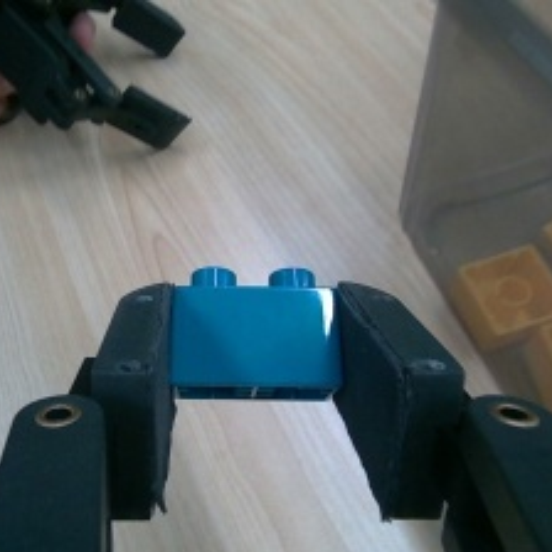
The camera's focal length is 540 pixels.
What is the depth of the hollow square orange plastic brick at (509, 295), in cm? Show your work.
Actual size ≈ 2.9 cm
Edge pixels: (492, 258), (527, 334)
Apparent size = √((527 - 492)² + (334 - 258)²) = 84 px
Distance = focal length × actual size / apparent size = 540 × 2.9 / 84 = 18.6 cm
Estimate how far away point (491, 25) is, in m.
0.135
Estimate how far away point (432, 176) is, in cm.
21.0
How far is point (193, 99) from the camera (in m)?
0.319
